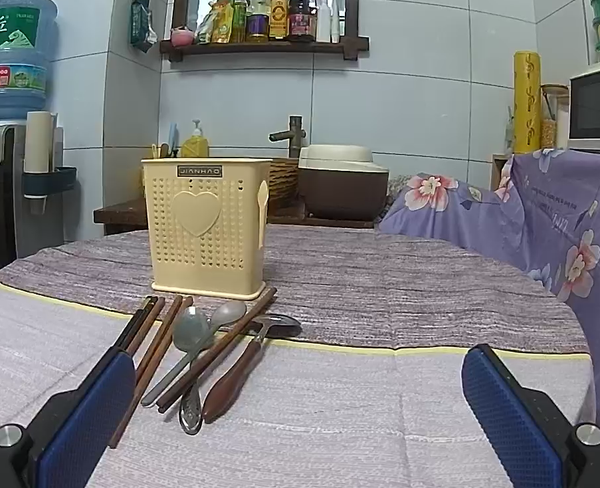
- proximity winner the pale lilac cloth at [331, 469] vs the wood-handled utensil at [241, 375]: pale lilac cloth
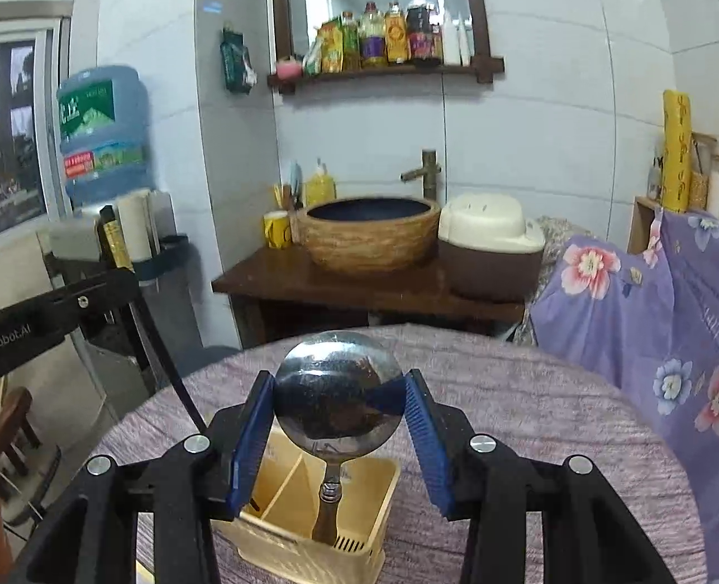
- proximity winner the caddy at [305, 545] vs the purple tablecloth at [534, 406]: caddy
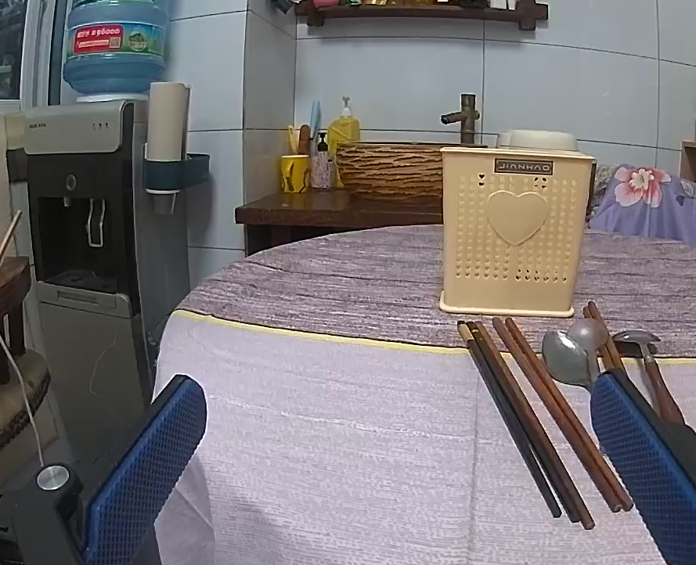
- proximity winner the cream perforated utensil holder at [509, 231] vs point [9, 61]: cream perforated utensil holder at [509, 231]
